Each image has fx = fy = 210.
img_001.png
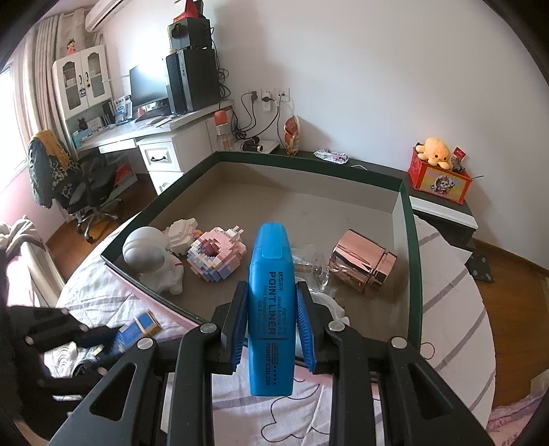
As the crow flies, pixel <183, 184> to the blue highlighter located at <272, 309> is 0.221 metres.
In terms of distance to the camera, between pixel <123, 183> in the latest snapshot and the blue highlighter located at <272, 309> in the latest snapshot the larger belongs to pixel <123, 183> in the latest snapshot.
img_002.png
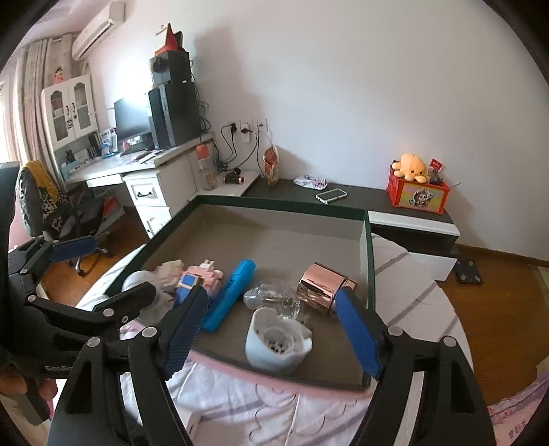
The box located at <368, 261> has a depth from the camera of 0.209 metres.
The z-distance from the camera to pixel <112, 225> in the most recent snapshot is 1.837 metres.
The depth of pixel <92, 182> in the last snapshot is 1.045 metres.
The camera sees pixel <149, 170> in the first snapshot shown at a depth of 1.004 metres.
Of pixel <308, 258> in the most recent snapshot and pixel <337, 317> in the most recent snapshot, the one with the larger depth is pixel <308, 258> in the most recent snapshot.
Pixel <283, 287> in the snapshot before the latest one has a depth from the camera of 0.108 metres.
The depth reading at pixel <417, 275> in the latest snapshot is 0.235 metres.
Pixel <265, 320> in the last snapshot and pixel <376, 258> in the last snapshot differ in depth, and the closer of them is pixel <265, 320> in the last snapshot.
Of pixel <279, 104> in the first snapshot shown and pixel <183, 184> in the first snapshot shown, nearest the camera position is pixel <183, 184> in the first snapshot shown.
